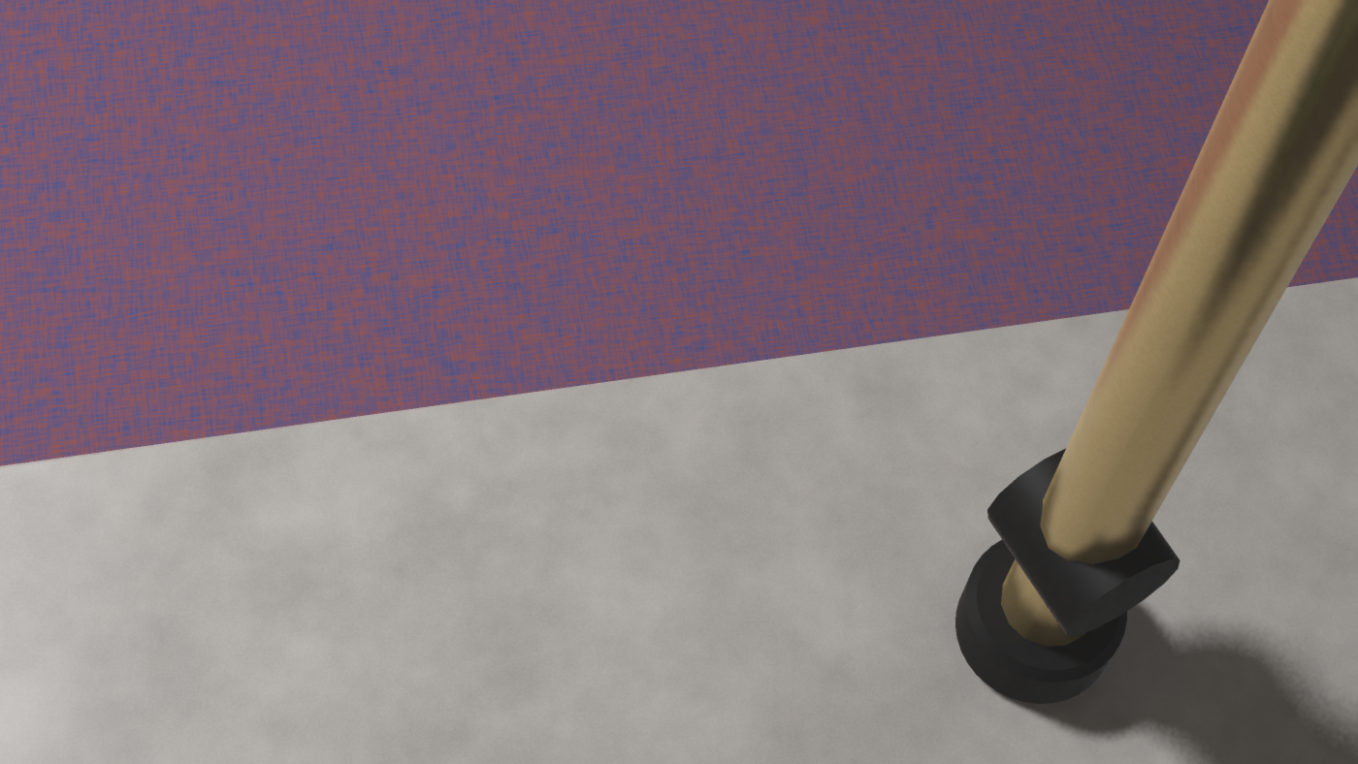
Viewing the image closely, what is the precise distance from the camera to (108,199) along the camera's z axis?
174.1cm

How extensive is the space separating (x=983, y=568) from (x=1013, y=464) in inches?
3.08

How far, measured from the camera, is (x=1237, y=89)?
55.6 cm

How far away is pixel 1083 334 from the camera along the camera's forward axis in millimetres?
986

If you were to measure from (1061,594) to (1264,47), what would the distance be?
0.318m

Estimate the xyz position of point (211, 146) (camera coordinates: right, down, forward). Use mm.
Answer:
(-393, -198, 1770)

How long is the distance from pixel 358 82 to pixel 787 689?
1.039 meters

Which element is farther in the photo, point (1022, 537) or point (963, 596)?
point (963, 596)

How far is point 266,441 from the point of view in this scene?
94.1cm

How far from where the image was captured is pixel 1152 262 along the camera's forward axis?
645mm

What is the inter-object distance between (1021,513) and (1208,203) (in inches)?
9.71

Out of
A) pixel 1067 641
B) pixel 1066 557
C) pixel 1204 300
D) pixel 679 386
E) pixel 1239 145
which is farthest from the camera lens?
pixel 679 386

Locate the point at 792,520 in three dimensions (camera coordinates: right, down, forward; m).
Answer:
(0.051, 0.061, 0.935)

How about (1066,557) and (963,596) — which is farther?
(963,596)

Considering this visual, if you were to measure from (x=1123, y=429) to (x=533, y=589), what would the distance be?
0.307 metres

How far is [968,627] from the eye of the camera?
0.886m

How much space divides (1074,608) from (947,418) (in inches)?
7.03

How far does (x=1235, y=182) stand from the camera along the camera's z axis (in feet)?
1.878

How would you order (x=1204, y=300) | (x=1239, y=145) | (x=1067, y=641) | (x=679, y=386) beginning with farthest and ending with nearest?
(x=679, y=386)
(x=1067, y=641)
(x=1204, y=300)
(x=1239, y=145)

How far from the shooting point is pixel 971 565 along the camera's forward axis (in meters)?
0.929

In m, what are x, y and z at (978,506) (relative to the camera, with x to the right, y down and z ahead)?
(0.134, 0.056, 0.942)

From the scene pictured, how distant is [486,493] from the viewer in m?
0.934

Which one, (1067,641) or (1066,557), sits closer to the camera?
(1066,557)
